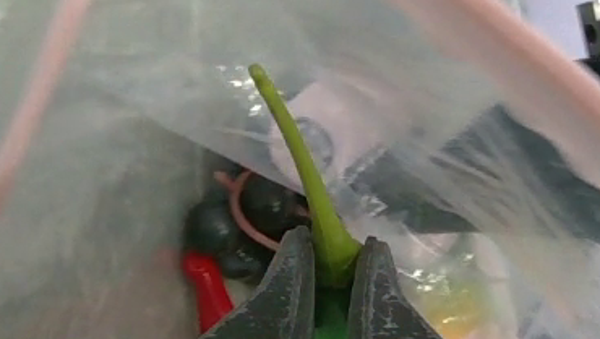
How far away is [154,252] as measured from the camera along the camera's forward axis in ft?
0.74

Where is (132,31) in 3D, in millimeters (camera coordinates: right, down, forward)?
(-53, -44, 231)

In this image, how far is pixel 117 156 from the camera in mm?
219

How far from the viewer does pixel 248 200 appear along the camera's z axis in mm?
231

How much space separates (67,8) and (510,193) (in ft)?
0.44

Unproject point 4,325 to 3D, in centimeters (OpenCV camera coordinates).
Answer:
(-7.3, 3.9, 18.2)

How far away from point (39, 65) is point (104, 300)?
0.07 m

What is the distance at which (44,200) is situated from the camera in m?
0.20

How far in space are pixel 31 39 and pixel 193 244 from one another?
0.08 metres

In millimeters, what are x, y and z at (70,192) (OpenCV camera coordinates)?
(-63, 6, 204)

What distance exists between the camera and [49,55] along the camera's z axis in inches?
7.85

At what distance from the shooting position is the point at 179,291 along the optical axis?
230 millimetres

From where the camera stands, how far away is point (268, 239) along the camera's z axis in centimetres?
23.0

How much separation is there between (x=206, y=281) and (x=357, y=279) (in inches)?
4.88

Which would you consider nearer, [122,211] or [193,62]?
[122,211]

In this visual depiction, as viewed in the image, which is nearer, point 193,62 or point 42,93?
point 42,93

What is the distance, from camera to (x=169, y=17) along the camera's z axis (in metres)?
0.24

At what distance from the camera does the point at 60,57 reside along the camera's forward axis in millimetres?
202

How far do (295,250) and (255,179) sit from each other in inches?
4.34

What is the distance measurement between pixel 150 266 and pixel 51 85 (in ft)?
0.20
